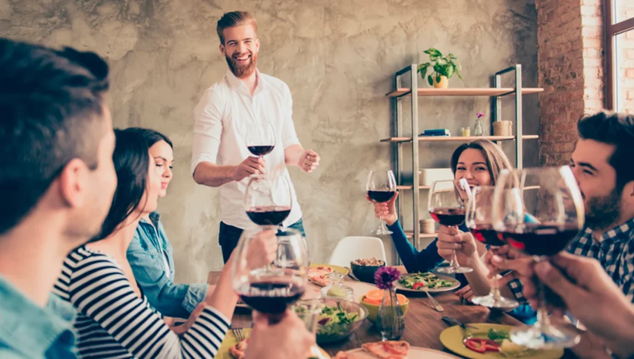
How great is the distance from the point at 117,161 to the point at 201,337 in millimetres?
567

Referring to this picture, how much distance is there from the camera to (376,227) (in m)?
4.13

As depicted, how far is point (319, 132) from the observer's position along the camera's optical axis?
159 inches

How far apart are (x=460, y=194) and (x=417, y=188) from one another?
2394mm

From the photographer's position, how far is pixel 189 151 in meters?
3.86

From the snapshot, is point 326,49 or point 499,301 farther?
point 326,49

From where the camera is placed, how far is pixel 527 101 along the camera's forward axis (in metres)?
4.27

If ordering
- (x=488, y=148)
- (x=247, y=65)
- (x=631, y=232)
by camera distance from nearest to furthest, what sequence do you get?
(x=631, y=232) < (x=488, y=148) < (x=247, y=65)

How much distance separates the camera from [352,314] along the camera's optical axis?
126cm

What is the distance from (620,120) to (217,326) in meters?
1.23

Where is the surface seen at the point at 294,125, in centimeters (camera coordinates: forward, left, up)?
(402, 20, 48)

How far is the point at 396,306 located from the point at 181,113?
3.10m

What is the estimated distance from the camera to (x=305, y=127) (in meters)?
4.03

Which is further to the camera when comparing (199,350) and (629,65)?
(629,65)

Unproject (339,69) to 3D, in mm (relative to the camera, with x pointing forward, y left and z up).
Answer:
(4055, -204, 983)

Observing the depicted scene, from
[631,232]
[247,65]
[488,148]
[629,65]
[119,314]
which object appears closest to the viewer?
[119,314]

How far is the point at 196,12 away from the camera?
385 cm

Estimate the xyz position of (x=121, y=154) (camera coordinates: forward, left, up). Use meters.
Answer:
(1.29, 0.56, 0.07)

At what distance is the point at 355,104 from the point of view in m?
4.08

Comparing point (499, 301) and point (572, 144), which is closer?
point (499, 301)

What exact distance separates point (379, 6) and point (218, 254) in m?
2.62

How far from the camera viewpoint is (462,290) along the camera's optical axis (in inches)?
63.4

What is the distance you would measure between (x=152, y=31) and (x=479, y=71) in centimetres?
292
